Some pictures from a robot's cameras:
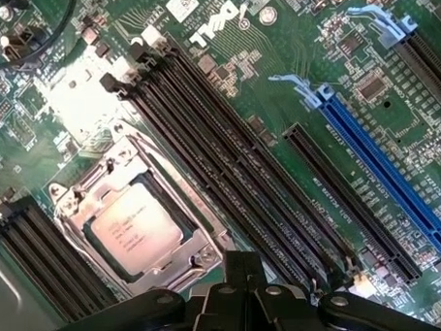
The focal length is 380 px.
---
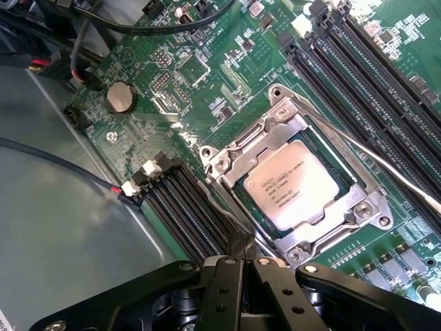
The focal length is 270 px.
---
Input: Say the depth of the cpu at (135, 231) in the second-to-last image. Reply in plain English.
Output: Maybe 202 millimetres.
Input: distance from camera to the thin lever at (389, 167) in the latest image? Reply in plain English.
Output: I'd estimate 133 millimetres.
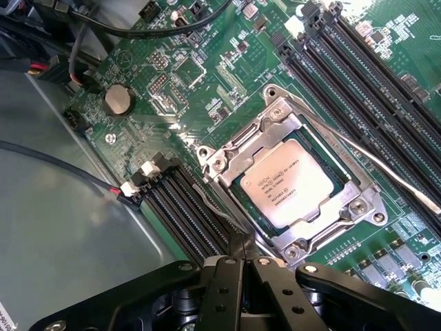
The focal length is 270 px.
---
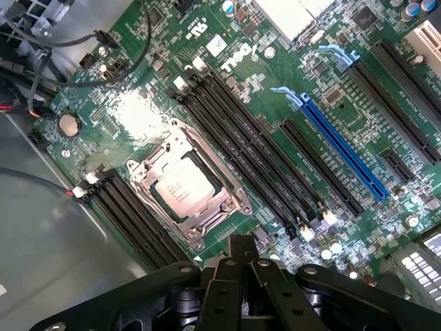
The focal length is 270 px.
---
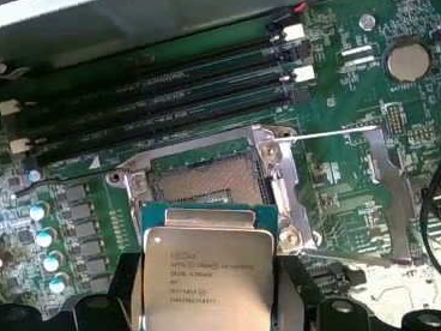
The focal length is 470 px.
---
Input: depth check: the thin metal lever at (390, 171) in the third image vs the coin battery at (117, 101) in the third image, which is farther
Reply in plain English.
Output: The coin battery is the farther one.
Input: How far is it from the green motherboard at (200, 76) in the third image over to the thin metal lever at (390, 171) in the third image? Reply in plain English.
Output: Around 123 millimetres, point to point.
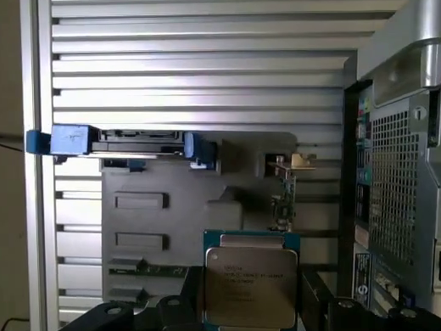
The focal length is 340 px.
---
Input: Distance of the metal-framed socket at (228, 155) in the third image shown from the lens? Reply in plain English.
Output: I'd estimate 168 millimetres.
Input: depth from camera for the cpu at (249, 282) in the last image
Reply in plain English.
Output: Its depth is about 135 millimetres.
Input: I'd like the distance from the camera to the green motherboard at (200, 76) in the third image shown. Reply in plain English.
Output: 172 millimetres or so.
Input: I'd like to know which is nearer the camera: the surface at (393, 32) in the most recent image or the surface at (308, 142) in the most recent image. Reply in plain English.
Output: The surface at (393, 32) in the most recent image is closest.
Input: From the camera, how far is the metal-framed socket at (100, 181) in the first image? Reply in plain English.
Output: It's about 205 millimetres away.
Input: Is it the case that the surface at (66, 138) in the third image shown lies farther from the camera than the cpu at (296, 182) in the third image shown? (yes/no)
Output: yes
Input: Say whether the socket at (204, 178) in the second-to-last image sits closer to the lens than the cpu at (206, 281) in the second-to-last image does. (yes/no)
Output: no
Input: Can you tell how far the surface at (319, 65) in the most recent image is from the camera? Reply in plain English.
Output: It's 364 millimetres away.
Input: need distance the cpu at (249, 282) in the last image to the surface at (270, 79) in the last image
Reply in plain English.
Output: I'd say 278 millimetres.
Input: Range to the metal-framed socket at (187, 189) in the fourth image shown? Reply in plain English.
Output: Estimated at 228 millimetres.
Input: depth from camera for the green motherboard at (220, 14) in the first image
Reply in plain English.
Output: Somewhere near 179 millimetres.
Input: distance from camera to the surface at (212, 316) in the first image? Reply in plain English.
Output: Approximately 96 millimetres.
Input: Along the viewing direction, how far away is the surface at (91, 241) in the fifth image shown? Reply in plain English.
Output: 254 millimetres.
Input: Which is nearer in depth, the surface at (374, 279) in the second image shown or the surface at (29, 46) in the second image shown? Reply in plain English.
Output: Pretty sure it's the surface at (374, 279) in the second image shown.
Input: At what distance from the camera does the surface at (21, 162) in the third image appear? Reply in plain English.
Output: The surface at (21, 162) in the third image sits about 143 millimetres away.
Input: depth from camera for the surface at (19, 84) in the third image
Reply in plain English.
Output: Roughly 182 millimetres from the viewpoint.
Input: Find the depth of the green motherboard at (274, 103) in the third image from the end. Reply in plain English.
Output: About 208 millimetres.
